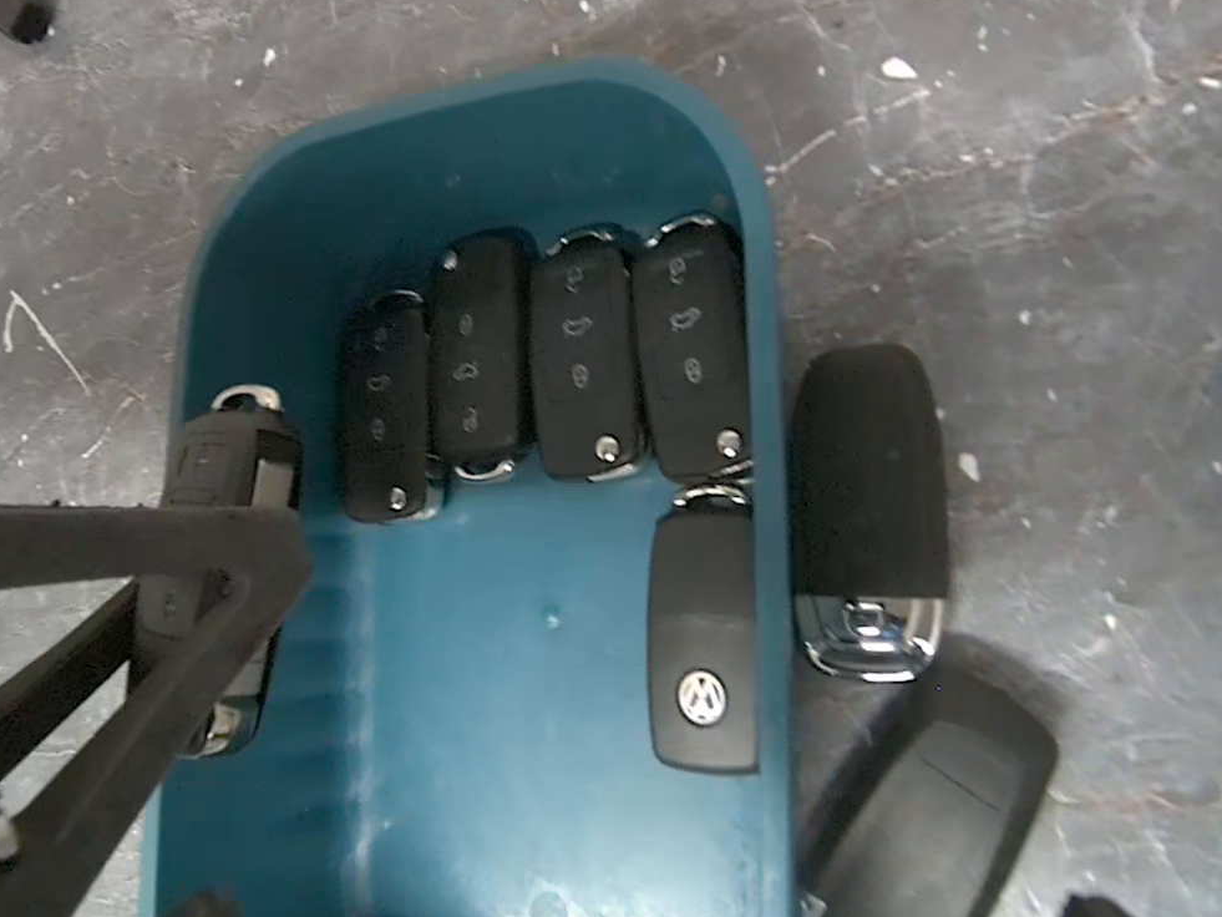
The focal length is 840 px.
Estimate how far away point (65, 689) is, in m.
0.168
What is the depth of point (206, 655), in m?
0.148
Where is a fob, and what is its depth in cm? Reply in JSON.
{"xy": [691, 273], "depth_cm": 22.8}
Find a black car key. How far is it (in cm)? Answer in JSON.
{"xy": [583, 355], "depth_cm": 23.6}
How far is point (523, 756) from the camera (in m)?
0.246
